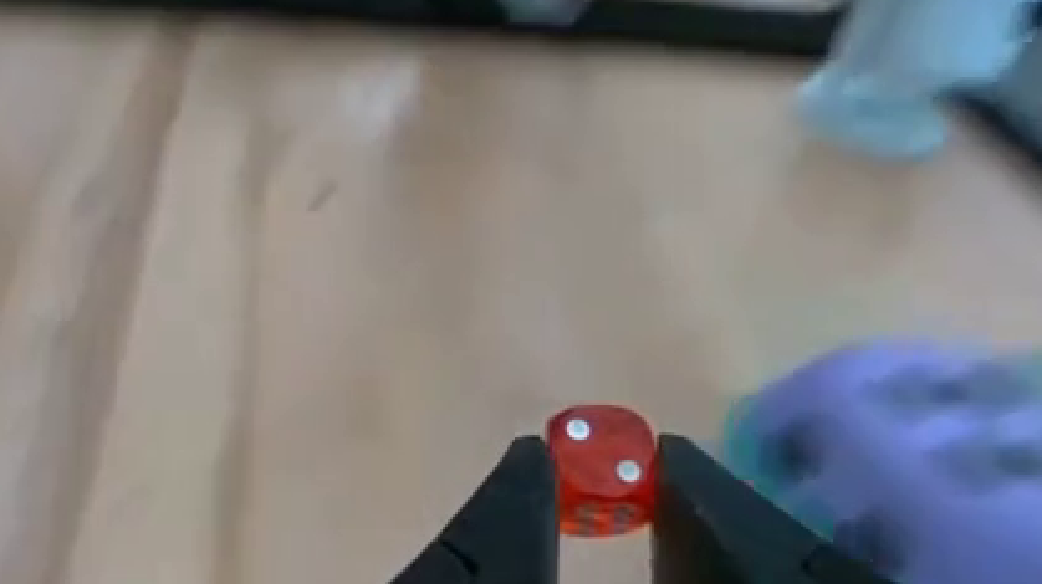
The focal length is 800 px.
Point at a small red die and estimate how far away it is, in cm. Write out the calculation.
Pixel: (600, 463)
Opposite edges: (600, 406), (600, 538)
Apparent span = 538 - 406 = 132 px
Actual span ≈ 1.7 cm
Distance = focal length × actual span / apparent span = 800 × 1.7 / 132 = 10.3 cm
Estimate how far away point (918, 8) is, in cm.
45.8
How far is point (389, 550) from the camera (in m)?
0.250
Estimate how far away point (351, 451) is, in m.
0.276
